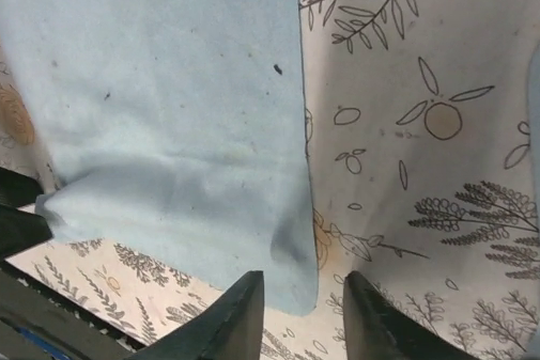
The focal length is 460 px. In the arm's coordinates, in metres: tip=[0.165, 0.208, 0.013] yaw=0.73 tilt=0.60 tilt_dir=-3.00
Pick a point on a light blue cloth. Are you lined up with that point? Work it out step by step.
Light blue cloth: at (151, 44)
Spot straight below the gripper: (316, 262)
Gap right in the picture ≈ -0.060 m
Gap up in the picture ≈ 0.065 m
Picture right, in the arm's axes = (cos(yaw), sin(yaw)) = (cos(0.73), sin(0.73)) = (0.745, 0.667)
Picture up, in the arm's axes = (-sin(yaw), cos(yaw)) = (-0.667, 0.745)
Move = gap right · picture right + gap up · picture up = -0.060 · (0.745, 0.667) + 0.065 · (-0.667, 0.745) = (-0.088, 0.008) m
Target = tip + move = (0.165, 0.208) + (-0.088, 0.008) = (0.077, 0.216) m
Length of the move = √((-0.088)² + 0.008²) = 0.088 m
Lined up (within 0.02 m)? 0.088 ≥ 0.02, so no
